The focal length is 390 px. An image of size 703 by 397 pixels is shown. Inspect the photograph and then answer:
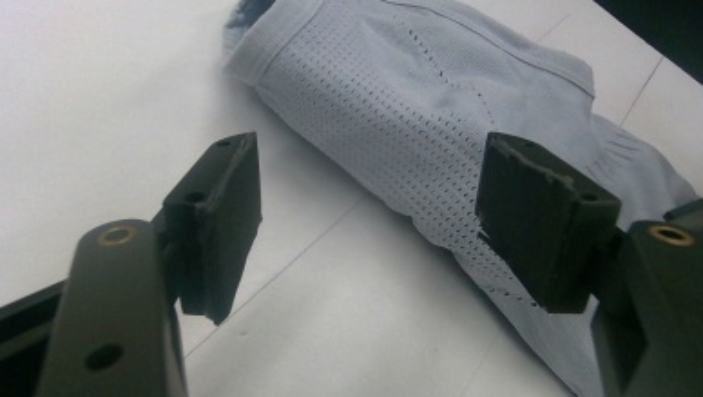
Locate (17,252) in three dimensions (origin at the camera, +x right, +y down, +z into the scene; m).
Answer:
(-0.121, 0.020, 0.139)

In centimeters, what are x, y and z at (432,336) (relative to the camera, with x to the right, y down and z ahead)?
(3.7, 6.3, 18.0)

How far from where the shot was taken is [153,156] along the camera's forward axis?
0.569 ft

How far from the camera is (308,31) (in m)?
0.181

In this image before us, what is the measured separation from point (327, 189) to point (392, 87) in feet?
0.190

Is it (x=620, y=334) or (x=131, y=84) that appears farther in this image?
(x=131, y=84)

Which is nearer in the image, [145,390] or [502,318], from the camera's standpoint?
[145,390]

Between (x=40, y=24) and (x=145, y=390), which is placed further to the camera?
(x=40, y=24)

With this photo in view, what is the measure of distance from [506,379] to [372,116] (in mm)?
136

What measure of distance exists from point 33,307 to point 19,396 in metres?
0.014

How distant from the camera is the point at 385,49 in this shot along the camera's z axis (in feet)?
0.642

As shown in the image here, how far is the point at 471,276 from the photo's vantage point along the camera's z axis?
19.2 cm

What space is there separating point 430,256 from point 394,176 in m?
0.046

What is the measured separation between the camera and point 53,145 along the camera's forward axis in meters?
0.161

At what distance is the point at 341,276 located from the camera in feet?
0.586

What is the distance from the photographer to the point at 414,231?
20.4 cm

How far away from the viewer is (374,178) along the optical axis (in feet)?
0.624
